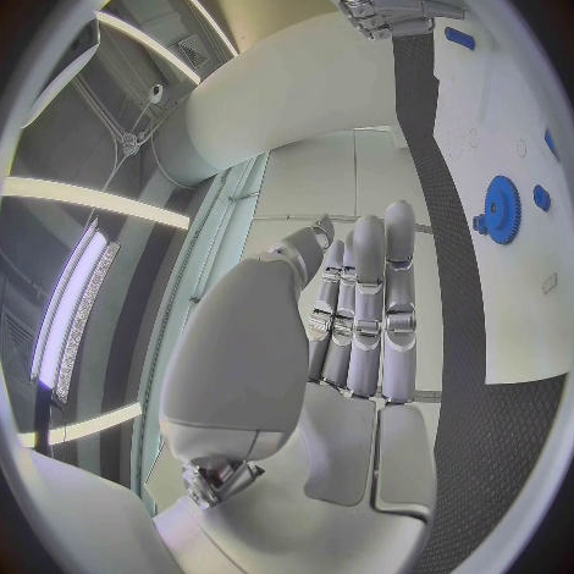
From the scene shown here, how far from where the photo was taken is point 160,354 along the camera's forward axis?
1.43 meters

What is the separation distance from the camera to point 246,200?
1.86 meters

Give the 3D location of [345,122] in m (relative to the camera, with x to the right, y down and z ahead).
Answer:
(0.390, -0.890, 0.878)

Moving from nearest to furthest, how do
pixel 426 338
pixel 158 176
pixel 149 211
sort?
pixel 426 338 < pixel 149 211 < pixel 158 176

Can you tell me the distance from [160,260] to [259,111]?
159.2 centimetres

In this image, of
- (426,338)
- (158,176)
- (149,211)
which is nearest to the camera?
(426,338)

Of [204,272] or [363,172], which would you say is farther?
[204,272]

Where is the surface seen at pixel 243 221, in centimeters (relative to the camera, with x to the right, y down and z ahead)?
(-48.1, -58.0, 175.8)

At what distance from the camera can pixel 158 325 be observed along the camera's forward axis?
4.588 ft

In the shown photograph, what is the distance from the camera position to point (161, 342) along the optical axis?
1456 mm

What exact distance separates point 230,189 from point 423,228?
2.10 metres

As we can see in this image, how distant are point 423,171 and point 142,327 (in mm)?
2338

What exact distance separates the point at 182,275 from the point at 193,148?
1.05m

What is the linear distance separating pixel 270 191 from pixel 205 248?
918 mm

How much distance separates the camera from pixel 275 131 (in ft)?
3.49

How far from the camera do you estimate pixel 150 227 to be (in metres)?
1.43

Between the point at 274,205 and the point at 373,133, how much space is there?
112.2cm

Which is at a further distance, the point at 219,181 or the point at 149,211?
the point at 219,181

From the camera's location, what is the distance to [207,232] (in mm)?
1773

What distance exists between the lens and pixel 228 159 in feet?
4.45

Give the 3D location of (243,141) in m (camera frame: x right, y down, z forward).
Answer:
(-0.369, -0.988, 1.179)

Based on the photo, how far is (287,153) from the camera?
1.57 metres
